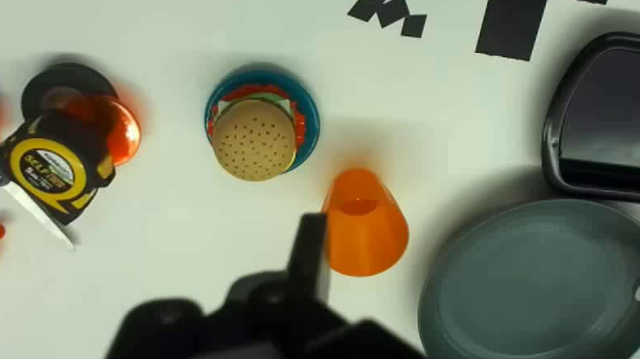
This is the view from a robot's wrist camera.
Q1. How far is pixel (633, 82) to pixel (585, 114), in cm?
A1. The estimated distance from pixel (585, 114) to pixel (633, 82) is 4.9 centimetres.

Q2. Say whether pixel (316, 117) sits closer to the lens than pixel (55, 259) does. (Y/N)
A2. Y.

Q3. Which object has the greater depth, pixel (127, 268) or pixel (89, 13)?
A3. Of pixel (127, 268) and pixel (89, 13), the more remote from the camera is pixel (127, 268).

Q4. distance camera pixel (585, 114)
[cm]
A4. The range from the camera to pixel (585, 114) is 52.7 centimetres.

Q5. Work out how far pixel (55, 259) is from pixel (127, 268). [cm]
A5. Between pixel (55, 259) and pixel (127, 268), the distance is 6.7 centimetres.

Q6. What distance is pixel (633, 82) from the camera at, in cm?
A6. The depth of pixel (633, 82) is 51.2 centimetres.

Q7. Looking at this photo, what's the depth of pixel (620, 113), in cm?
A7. From where the picture was taken, pixel (620, 113) is about 52.6 centimetres away.

